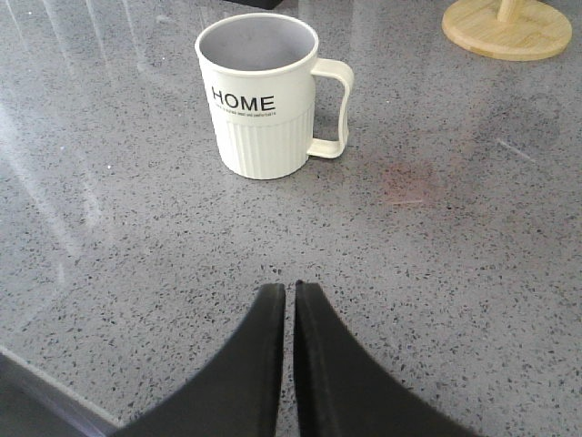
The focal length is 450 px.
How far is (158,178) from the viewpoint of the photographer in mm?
351

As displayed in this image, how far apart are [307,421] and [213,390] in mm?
26

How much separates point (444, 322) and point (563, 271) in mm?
91

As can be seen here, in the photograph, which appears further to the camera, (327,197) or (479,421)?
(327,197)

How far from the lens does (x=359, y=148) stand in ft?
1.23

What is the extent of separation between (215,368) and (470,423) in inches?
7.99

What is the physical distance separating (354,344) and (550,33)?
1.699ft

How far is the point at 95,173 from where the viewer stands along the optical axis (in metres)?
0.36

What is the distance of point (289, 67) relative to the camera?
11.10 inches

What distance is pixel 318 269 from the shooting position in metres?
0.29

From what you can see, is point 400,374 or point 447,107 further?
point 447,107

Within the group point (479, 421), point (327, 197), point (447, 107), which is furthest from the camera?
point (447, 107)

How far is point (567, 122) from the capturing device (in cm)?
39.2

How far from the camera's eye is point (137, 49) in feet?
1.56

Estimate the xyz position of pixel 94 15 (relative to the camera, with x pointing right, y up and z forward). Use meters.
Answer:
(-0.223, 0.221, 0.518)

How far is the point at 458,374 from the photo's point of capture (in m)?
0.24

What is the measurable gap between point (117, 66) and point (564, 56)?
1.492ft

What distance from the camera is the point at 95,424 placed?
0.774 feet

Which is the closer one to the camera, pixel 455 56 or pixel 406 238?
pixel 406 238

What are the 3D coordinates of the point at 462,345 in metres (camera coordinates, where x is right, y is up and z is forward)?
(0.099, -0.078, 0.256)

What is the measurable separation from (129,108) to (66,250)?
6.20 inches

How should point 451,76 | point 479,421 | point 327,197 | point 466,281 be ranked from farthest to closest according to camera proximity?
point 451,76 → point 327,197 → point 466,281 → point 479,421

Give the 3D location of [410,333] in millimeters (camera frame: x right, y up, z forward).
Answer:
(71, -73, 262)
